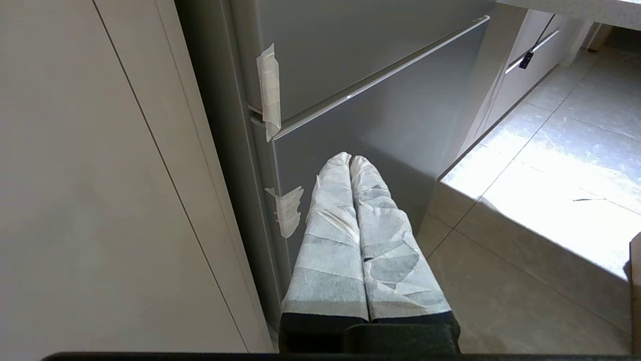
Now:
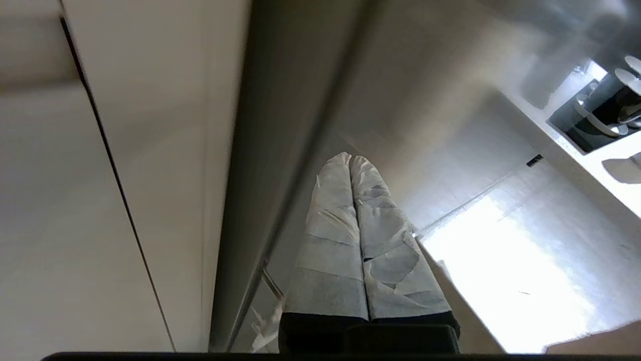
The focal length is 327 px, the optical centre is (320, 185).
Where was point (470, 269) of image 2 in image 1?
[514, 200]
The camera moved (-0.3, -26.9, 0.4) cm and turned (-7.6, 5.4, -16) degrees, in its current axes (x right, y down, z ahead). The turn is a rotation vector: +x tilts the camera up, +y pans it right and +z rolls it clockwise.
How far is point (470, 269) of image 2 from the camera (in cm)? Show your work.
Match in image 1: (514, 200)
Lens distortion: small
With the camera's turn undone = (514, 200) rotated by (7.6, -5.4, 16) degrees = (469, 203)
Parallax in y = 203 - 269 = -66 px
Pixels from centre = 203 - 185 = 18 px
Depth = (focal length * move down - pixels from centre * move ahead) / parallax = (327 * (-26.9) - 18 * 0.4) / (-66) = (-8796.3 - 7.2) / (-66) = -8803.5 / (-66) = 133.4 cm
